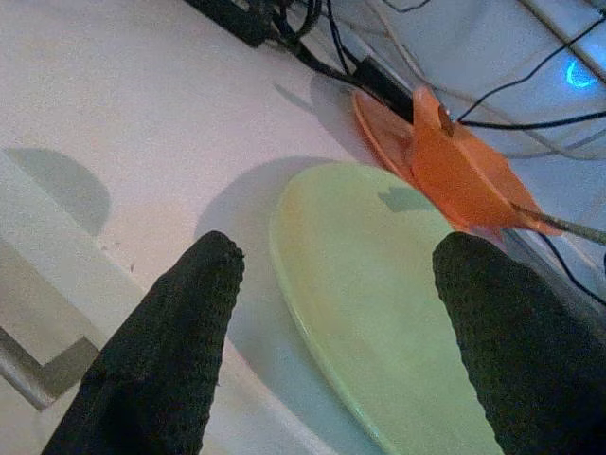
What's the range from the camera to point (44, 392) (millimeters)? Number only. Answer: 172
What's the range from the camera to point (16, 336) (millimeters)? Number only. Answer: 184
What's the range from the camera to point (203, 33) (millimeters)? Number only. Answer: 308
